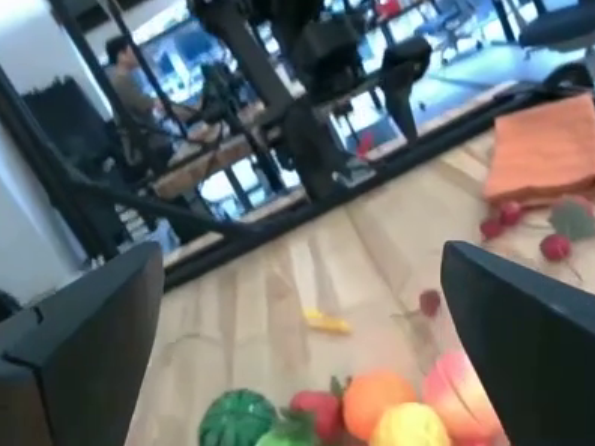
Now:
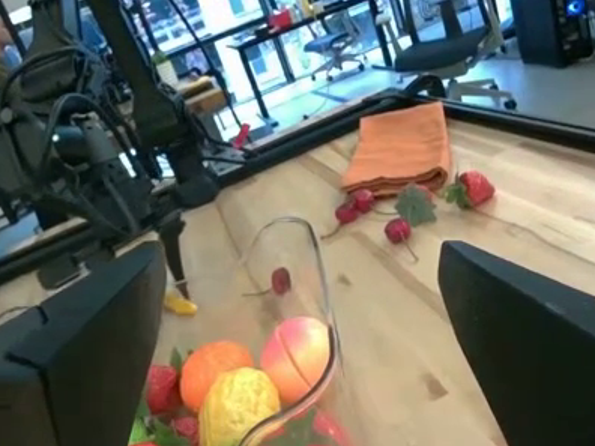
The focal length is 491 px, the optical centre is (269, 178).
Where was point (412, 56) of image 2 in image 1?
[539, 28]
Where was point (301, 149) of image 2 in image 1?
[431, 153]
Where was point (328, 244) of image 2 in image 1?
hidden
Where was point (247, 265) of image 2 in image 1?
[390, 283]
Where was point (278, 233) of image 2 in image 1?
[419, 249]
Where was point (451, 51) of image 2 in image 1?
[587, 18]
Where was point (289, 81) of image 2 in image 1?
hidden
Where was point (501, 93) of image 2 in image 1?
out of view
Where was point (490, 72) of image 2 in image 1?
out of view
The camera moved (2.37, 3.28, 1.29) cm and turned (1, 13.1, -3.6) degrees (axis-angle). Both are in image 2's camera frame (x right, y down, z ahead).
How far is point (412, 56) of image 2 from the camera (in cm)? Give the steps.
In image 1: (539, 28)
Lens distortion: small
With the camera's turn undone = (539, 28) rotated by (-1, -13.1, 3.6) degrees = (414, 63)
Shift in y = 63 - 56 = 7 px, too small to triangulate
Depth by eye: about 272.6 cm
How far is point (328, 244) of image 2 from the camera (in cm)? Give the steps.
In image 1: hidden, so can't triangulate
Depth by eye: about 49.7 cm
